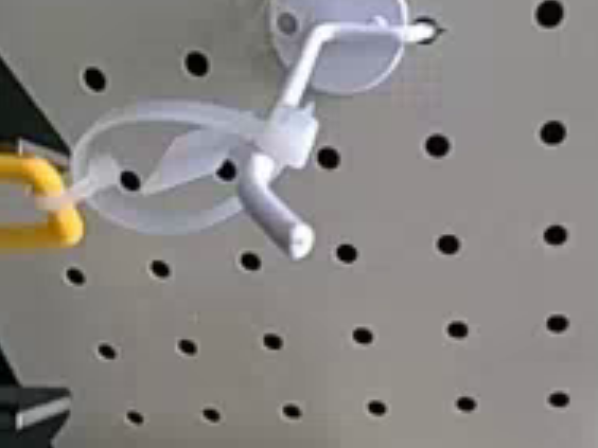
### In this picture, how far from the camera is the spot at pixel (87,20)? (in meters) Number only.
0.183

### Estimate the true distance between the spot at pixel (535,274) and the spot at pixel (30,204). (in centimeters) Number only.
14.9

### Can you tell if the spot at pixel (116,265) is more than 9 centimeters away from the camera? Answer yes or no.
yes

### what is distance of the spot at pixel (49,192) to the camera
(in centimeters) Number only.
11.1

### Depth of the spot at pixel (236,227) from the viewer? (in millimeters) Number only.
201

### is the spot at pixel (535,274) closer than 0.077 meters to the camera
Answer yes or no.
no

